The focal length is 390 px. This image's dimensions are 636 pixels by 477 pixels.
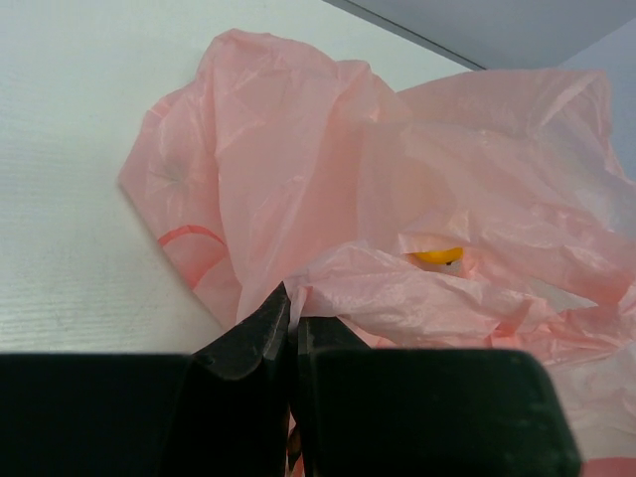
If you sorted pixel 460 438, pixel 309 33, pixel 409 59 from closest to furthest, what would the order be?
pixel 460 438, pixel 309 33, pixel 409 59

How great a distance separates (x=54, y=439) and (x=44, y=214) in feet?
0.715

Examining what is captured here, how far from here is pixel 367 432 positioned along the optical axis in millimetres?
30

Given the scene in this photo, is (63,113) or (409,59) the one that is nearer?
(63,113)

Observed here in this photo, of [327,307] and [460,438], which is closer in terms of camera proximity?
[460,438]

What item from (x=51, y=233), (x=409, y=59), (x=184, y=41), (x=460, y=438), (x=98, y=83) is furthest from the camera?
(x=409, y=59)

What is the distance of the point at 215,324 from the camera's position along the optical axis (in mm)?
238

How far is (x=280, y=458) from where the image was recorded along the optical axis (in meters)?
0.079

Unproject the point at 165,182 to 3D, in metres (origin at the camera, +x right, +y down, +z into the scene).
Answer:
(-0.091, -0.038, 0.238)

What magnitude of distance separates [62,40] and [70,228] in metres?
0.127

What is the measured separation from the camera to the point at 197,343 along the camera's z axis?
229 mm

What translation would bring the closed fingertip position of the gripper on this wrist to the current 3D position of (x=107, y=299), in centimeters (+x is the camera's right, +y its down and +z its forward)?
(-10.6, 1.3, 6.0)

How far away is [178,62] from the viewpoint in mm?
286

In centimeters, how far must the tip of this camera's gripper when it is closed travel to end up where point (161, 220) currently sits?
12.4

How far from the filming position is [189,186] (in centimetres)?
24.4

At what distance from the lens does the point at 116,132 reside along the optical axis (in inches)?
9.56

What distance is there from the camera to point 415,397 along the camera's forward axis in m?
0.032

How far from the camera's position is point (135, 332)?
0.212m

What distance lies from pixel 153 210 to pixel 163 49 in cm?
13.3

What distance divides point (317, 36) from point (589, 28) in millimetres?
470

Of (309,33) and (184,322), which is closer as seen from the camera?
(184,322)

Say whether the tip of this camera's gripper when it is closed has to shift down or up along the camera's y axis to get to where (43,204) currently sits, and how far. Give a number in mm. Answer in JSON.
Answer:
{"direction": "up", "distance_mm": 39}

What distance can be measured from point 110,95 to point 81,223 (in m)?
0.091

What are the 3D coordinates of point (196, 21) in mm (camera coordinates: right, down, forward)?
(-94, -179, 308)

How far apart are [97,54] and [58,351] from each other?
0.190 m

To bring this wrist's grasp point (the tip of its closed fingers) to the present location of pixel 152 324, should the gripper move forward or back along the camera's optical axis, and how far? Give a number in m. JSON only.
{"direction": "forward", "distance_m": 0.069}

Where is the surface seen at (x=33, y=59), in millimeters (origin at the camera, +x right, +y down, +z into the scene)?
(-168, -111, 229)
